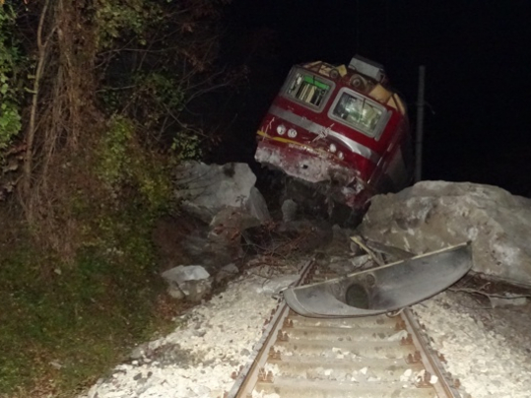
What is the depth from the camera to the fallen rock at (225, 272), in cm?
892.2
